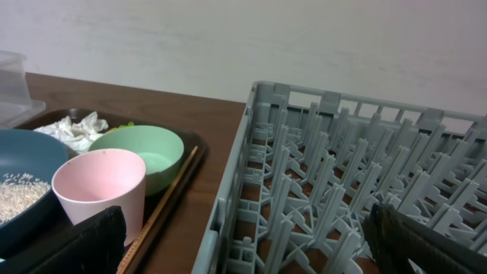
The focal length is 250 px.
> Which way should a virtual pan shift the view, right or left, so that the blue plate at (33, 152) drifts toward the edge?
Right
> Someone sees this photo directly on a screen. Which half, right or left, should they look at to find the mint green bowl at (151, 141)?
Left
